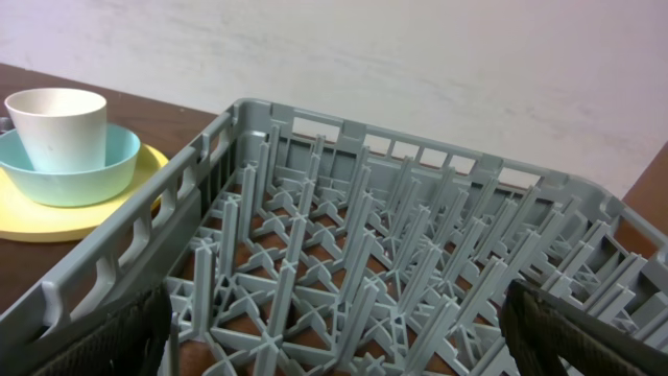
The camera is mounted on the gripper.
Say the light blue bowl at (54, 188) is blown leftward. Does it drift toward the edge or the middle of the image? Answer in JSON. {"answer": "the edge"}
Is the light blue bowl at (54, 188) more or less of a hazard to an arm working on the left side of the view than to one on the right? Answer in JSON. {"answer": "more"}
